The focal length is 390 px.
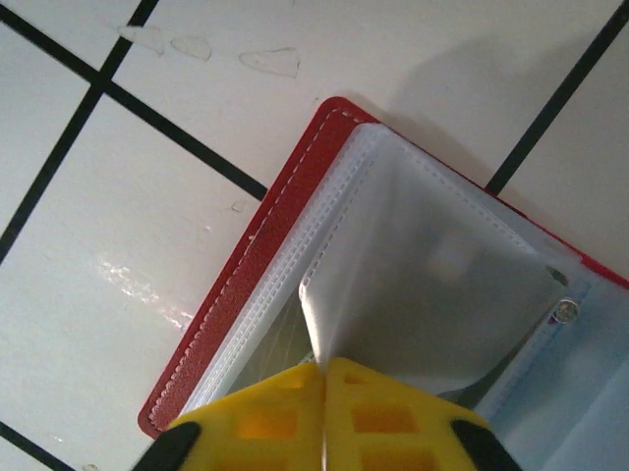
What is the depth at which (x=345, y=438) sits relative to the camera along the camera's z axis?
2.34 inches

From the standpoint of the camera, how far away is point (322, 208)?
9.2 cm

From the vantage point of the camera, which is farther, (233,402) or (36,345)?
(36,345)

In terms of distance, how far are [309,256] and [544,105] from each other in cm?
7.0

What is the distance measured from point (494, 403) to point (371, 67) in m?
0.09

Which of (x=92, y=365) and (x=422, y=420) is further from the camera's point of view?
(x=92, y=365)

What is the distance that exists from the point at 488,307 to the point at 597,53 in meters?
0.07

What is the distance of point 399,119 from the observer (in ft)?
0.32

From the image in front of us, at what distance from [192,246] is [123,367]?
0.04 metres

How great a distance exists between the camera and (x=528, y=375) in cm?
9.4

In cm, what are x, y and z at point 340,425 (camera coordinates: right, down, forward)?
(0.4, 3.0, 6.3)

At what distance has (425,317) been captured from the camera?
3.57 inches

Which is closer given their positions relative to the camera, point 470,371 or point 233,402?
point 233,402

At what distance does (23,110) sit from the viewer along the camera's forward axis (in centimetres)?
10.2

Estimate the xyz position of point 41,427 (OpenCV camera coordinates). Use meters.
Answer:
(-0.079, 0.054, 0.111)

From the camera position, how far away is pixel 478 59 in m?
0.10

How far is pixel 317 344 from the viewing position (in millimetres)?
88

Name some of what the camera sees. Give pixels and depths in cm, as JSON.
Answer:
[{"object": "red card holder", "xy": [241, 280], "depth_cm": 10.0}]
